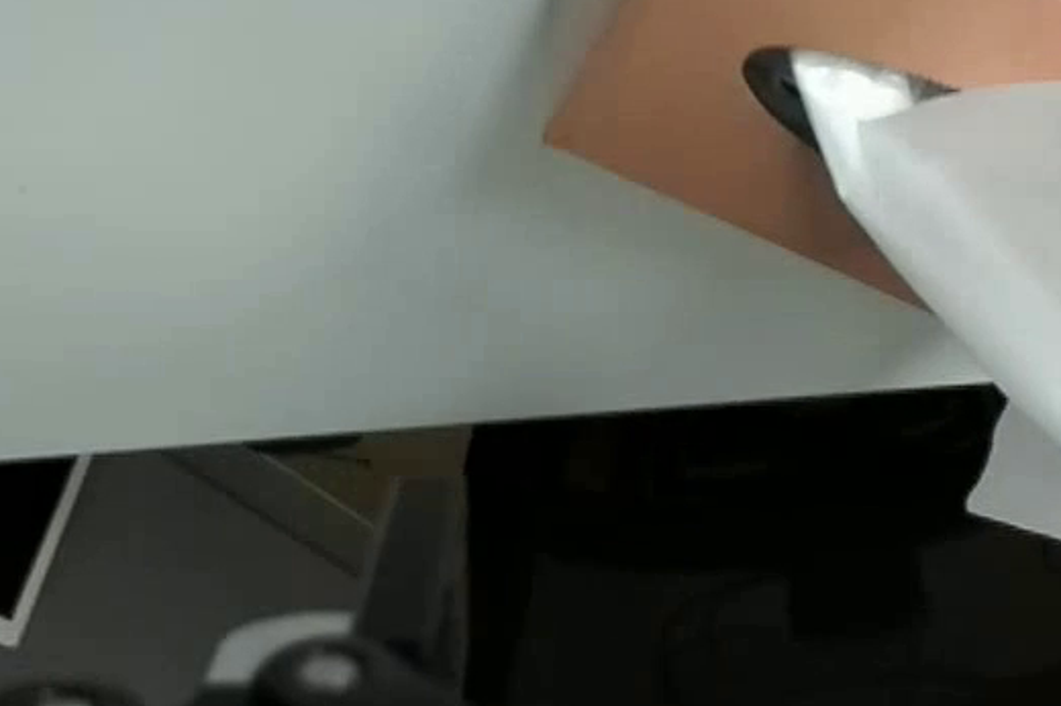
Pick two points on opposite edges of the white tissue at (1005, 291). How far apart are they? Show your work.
Physical span ≈ 12.6 cm
Edges: (966, 91), (1053, 536)
Span in pixels = √((1053 − 966)² + (536 − 91)²) = 453 px
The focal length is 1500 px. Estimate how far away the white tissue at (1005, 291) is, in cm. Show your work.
Distance from the camera = focal length × physical span ÷ span in pixels = 1500 × 12.6 ÷ 453 = 41.7 cm
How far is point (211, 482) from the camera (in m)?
1.70
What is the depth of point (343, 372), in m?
0.70
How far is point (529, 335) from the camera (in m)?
0.68
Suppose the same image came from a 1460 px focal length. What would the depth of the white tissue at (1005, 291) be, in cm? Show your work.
Distance from the camera = focal length × physical span ÷ span in pixels = 1460 × 12.6 ÷ 453 = 40.6 cm
